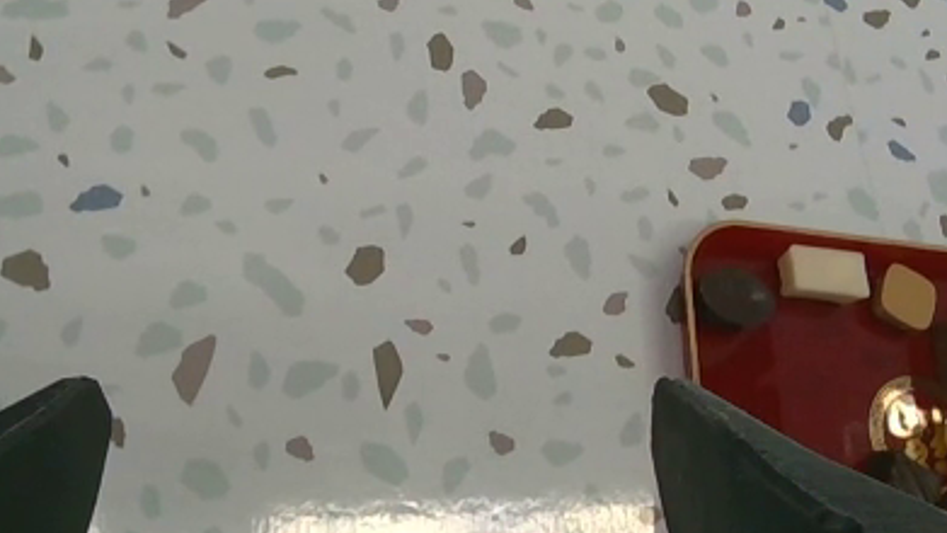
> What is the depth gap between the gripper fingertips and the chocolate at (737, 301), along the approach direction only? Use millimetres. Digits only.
164
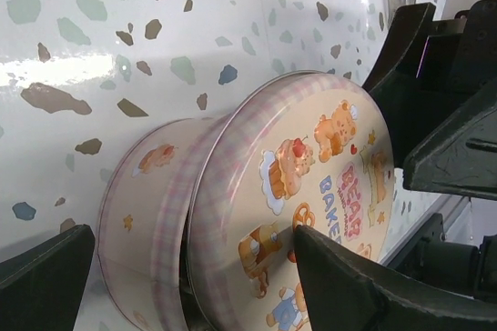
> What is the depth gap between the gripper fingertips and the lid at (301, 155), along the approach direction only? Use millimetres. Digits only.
21
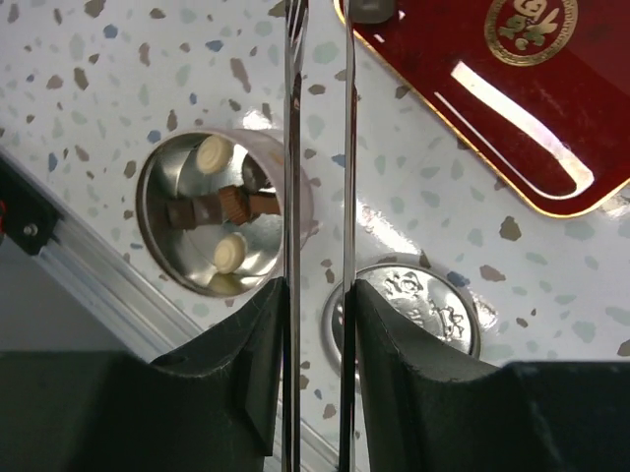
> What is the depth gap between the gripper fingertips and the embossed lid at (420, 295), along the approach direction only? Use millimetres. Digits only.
94
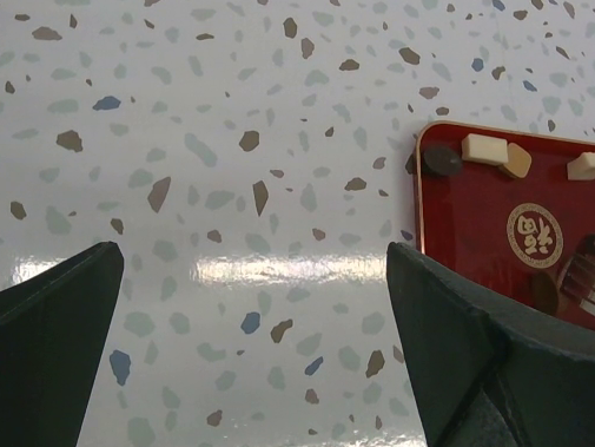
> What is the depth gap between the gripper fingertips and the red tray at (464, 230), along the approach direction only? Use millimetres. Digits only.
135
